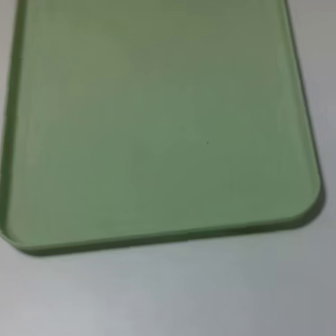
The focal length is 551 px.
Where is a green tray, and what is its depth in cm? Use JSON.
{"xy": [16, 219], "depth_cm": 46.3}
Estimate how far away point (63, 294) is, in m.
0.429
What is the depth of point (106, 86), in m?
0.522
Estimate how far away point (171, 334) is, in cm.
40.7
